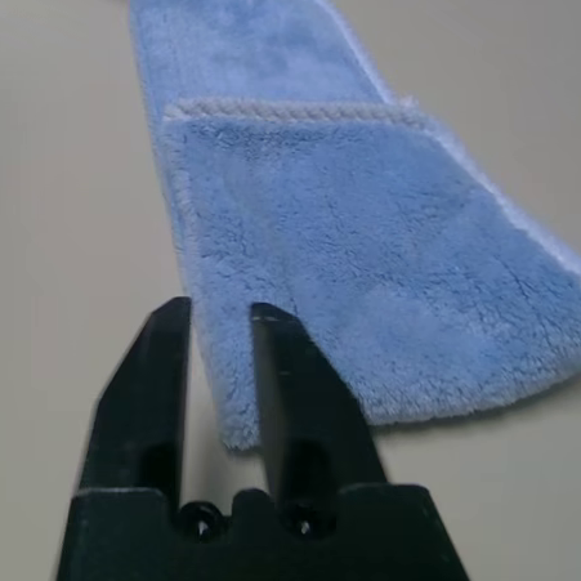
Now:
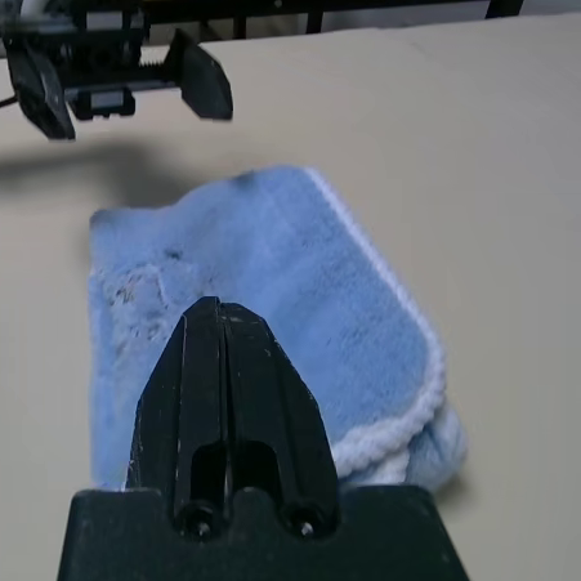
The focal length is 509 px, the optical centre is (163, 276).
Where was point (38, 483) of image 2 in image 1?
[73, 196]
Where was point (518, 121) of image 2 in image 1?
out of view
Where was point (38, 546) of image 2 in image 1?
[78, 239]
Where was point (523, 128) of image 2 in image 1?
out of view
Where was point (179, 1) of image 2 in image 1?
out of view
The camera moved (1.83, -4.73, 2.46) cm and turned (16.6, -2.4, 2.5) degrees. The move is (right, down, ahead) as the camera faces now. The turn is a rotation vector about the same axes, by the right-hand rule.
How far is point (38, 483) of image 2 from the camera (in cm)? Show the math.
Same point in image 1: (73, 196)
Lens distortion: small
With the camera's turn undone = (73, 196) rotated by (-16.6, 2.4, -2.5) degrees = (95, 348)
Shift in y = 348 - 483 = -135 px
Pixels from centre = 348 - 276 = 72 px
Depth = (focal length * move down - pixels from centre * move ahead) / shift = (509 * (-4.73) - 72 * 2.46) / (-135) = (-2407.57 - 177.12) / (-135) = -2584.69 / (-135) = 19.1 cm
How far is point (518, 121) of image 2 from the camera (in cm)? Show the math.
Same point in image 1: out of view, so can't triangulate
Depth ~ 43.6 cm
